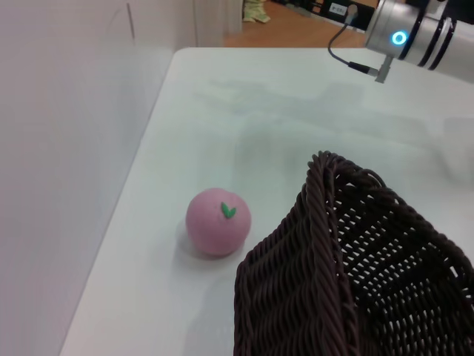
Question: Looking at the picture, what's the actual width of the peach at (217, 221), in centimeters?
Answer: 6.2 centimeters

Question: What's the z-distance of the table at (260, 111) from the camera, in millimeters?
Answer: 627 millimeters

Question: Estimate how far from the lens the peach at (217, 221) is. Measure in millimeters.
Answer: 417 millimeters

